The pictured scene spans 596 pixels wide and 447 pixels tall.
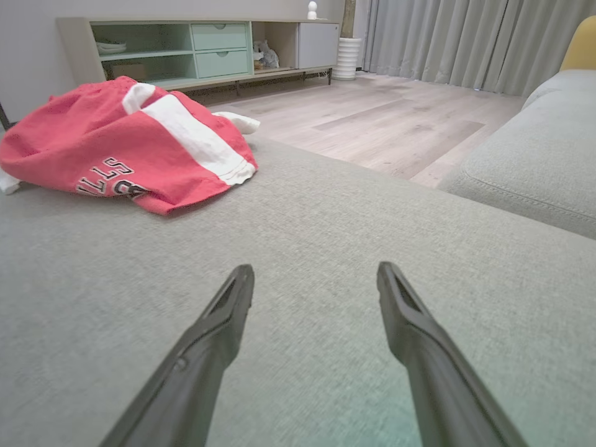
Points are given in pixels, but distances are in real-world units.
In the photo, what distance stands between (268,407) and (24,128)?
1.087ft

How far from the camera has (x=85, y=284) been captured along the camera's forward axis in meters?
0.192

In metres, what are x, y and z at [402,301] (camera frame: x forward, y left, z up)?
(0.083, -0.029, -0.022)

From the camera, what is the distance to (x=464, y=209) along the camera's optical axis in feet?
0.921

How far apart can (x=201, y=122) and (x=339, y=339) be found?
0.255 m

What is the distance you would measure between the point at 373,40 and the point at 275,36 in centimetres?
149.2

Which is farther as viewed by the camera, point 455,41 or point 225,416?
point 455,41

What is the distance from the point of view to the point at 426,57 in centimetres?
322.6

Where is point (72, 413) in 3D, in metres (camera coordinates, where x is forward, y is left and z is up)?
(0.127, 0.098, -0.083)

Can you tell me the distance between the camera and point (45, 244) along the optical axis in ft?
0.750

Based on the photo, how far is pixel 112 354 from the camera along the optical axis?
14.9 cm

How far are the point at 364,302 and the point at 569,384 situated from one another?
0.333ft

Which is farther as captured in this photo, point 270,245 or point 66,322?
point 270,245

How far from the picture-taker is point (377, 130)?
1786 mm

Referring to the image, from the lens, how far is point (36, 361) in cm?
14.9

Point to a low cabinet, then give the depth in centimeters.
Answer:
(220, 39), 199.2 centimeters

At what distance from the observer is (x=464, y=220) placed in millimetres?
260

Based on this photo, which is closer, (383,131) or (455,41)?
(383,131)
